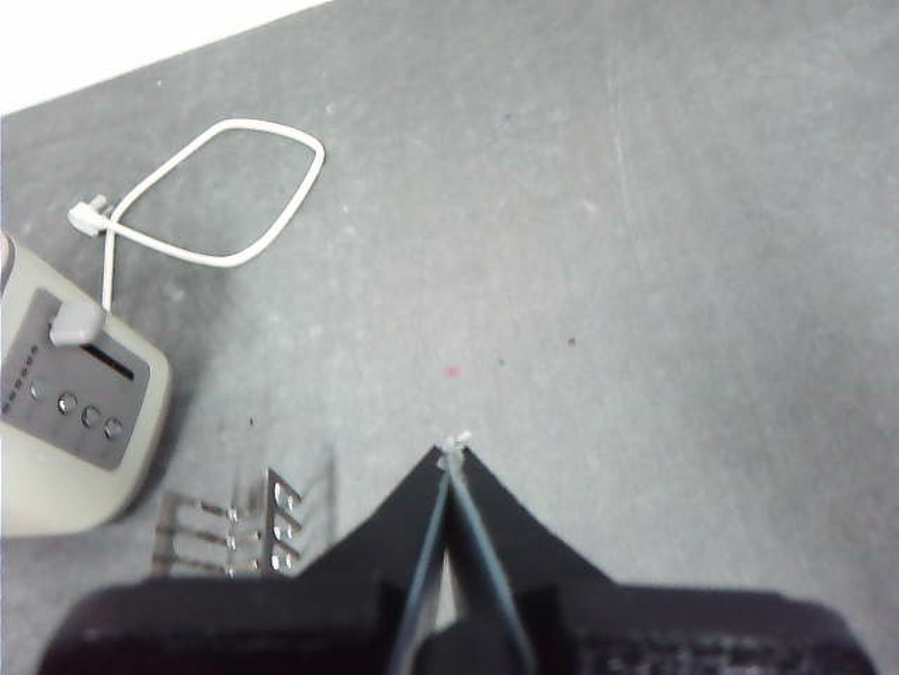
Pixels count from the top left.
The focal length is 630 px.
How far are the tips of the gripper jaws from the rack at column 245, row 529?
1. 170 mm
2. 353 mm
3. 509 mm
4. 245 mm
2
